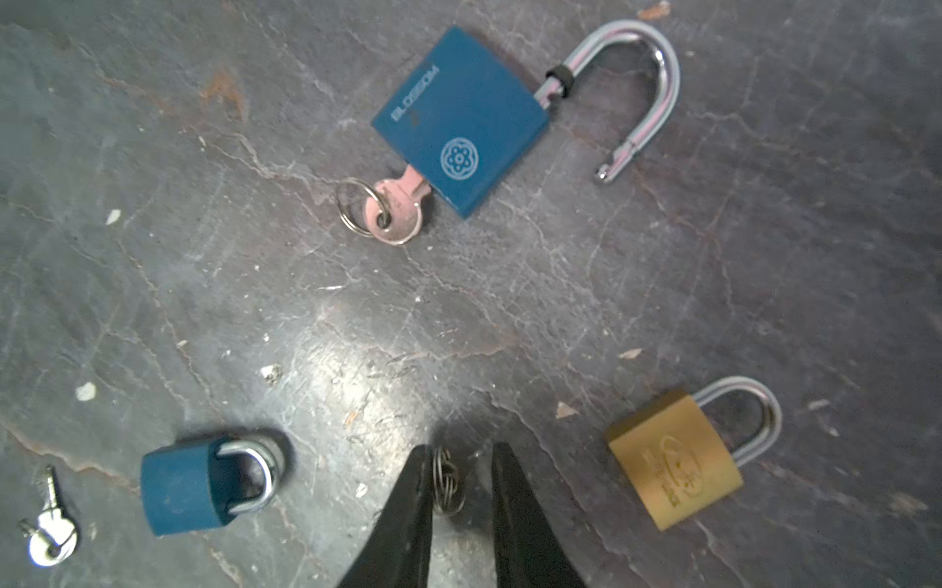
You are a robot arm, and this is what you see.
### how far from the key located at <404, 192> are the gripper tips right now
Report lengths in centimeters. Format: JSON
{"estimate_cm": 7.6}

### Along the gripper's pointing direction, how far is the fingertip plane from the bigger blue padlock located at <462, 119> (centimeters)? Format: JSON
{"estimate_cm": 3.6}

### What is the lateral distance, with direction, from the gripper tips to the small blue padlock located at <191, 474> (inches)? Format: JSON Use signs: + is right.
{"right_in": -3.2}

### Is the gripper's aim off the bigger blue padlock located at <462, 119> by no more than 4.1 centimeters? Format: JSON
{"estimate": false}

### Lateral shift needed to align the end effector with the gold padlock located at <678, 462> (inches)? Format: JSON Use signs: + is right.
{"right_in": 2.2}

